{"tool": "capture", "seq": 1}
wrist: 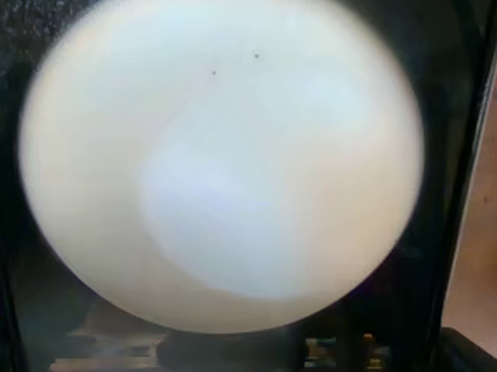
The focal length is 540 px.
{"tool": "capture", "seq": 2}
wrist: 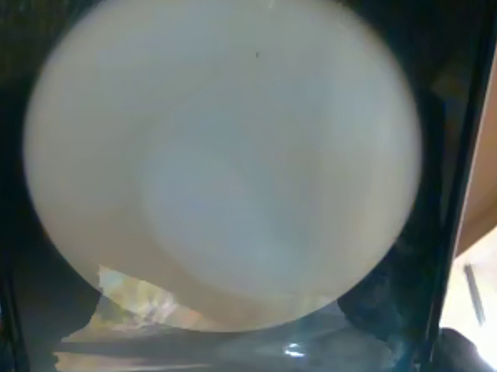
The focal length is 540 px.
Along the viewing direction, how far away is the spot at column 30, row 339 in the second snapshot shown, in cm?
9.0cm
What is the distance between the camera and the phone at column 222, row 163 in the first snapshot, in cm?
7.4cm
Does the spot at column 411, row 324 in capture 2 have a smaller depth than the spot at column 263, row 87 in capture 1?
Nope
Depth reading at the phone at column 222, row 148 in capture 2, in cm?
7.5cm
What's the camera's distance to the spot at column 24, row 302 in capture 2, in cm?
8.6cm
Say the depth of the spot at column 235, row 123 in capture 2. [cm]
7.4cm
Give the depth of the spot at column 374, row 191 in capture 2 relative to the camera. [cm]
8.0cm
